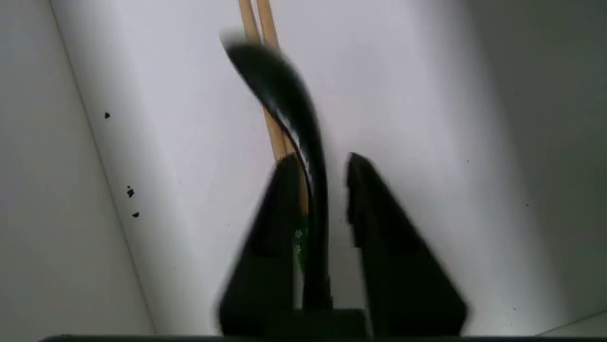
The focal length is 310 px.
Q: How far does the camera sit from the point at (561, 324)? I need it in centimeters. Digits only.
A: 17.0
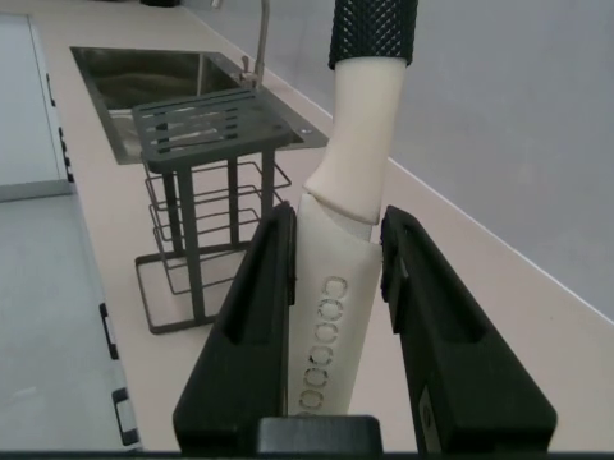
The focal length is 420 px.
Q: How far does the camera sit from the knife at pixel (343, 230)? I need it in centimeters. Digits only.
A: 10.9
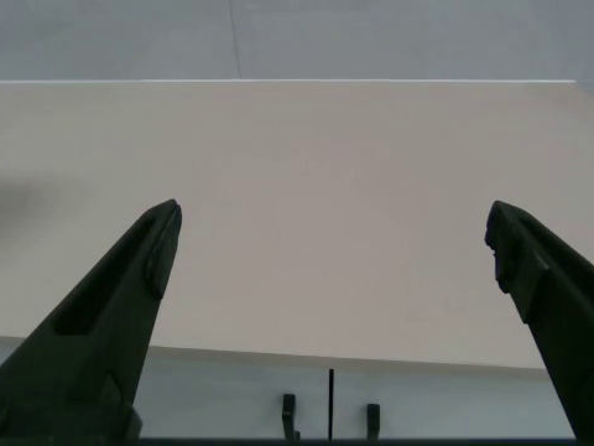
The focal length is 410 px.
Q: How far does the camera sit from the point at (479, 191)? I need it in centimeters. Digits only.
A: 46.6
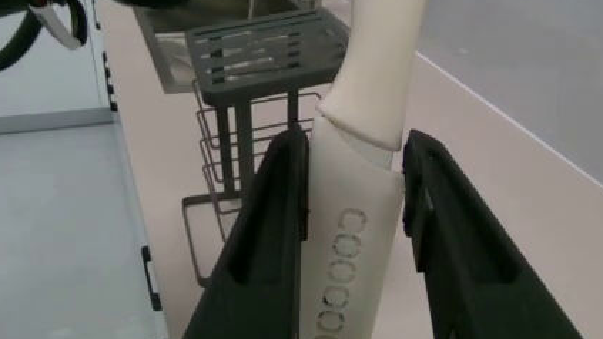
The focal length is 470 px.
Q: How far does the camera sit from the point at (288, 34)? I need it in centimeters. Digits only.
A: 36.9
